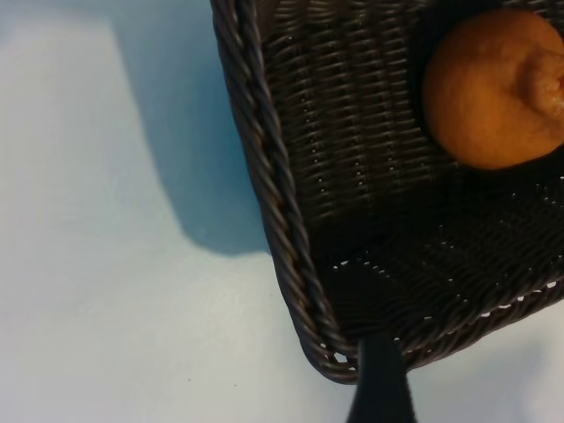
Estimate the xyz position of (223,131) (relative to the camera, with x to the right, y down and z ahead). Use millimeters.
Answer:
(-34, -47, 299)

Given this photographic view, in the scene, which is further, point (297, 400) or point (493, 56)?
point (297, 400)

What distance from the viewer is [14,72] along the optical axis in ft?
0.830

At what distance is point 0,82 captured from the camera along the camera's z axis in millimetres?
252

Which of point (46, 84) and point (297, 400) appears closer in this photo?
point (46, 84)

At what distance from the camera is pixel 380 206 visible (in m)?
0.325

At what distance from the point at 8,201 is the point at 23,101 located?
0.052 m

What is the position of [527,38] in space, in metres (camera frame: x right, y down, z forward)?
(0.133, -0.094, 0.271)

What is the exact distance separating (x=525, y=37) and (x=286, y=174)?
0.163m

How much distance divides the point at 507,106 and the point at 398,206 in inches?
3.57

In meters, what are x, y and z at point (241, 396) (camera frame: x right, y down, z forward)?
(-0.027, 0.124, 0.344)

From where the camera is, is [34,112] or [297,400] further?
[297,400]

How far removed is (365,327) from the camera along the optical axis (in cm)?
25.1

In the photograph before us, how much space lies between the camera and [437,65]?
0.299 m

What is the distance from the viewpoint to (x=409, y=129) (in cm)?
32.1

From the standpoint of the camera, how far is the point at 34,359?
290 millimetres

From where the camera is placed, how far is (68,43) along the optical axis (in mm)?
259

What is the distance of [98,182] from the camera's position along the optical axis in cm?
28.0

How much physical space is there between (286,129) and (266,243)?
0.253ft

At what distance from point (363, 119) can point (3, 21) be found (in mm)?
197

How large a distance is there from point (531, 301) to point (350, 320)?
10.0cm
